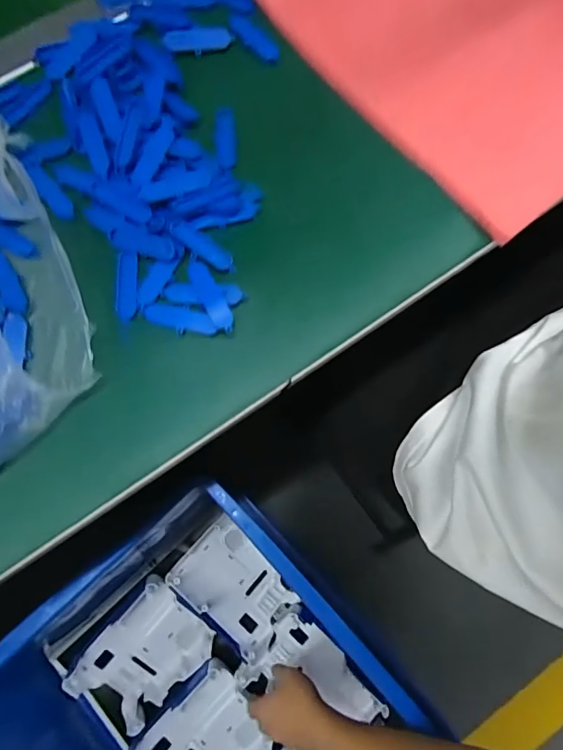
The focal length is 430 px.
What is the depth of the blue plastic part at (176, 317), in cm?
30.5
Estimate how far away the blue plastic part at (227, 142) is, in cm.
33.5
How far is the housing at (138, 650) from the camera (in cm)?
64.8
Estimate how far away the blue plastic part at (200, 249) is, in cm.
31.4
